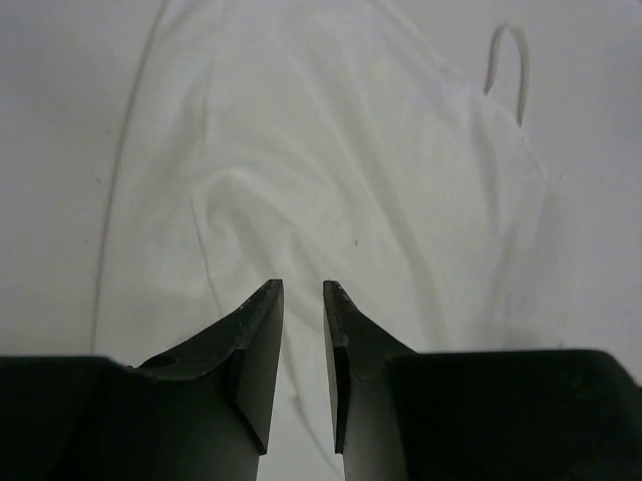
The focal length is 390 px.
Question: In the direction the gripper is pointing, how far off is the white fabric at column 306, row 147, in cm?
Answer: 11.9 centimetres

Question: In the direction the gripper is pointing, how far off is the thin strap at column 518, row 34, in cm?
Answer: 28.8 centimetres

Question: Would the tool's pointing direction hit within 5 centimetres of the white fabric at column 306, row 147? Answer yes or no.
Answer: Yes

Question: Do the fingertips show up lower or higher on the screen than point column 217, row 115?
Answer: Lower

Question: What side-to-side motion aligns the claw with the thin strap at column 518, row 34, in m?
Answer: 0.190 metres to the right

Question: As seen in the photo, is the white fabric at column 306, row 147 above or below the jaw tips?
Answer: Above

